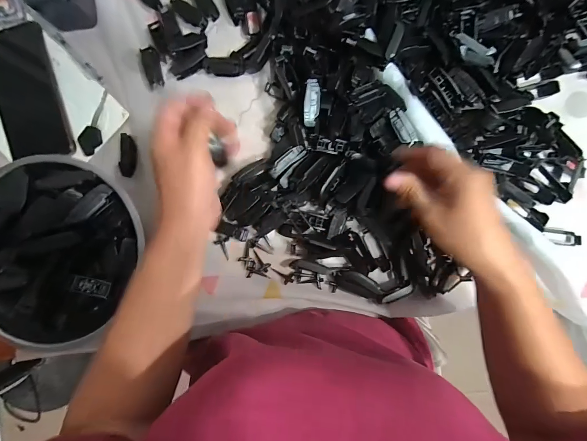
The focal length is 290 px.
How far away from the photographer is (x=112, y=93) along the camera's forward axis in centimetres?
35.6

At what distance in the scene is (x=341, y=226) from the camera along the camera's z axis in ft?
1.13

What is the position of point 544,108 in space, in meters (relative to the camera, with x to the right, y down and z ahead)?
(0.299, -0.133, 0.340)

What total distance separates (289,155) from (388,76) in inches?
5.77

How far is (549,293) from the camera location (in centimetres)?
31.6

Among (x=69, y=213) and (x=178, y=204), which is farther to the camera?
(x=69, y=213)

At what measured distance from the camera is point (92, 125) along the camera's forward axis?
354 millimetres

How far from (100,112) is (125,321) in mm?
267

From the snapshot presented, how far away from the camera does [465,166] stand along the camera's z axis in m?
0.23

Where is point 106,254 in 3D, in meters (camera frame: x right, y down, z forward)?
(-0.199, 0.036, 0.305)

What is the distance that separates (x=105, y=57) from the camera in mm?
356

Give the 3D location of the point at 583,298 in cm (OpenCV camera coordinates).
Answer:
(29.2, 7.8, 28.8)

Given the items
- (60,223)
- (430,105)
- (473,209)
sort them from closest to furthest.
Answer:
(473,209)
(60,223)
(430,105)

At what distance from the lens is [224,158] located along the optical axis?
0.933 ft

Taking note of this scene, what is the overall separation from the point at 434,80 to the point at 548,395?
315mm

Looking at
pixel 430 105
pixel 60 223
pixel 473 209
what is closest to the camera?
pixel 473 209

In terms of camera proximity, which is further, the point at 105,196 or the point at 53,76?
the point at 53,76

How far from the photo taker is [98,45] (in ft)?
1.17

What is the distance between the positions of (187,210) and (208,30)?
25.9 cm

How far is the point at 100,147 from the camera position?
0.35 m

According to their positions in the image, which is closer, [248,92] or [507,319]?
[507,319]

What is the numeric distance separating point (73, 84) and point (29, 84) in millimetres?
57

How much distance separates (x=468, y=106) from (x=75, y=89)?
472 mm
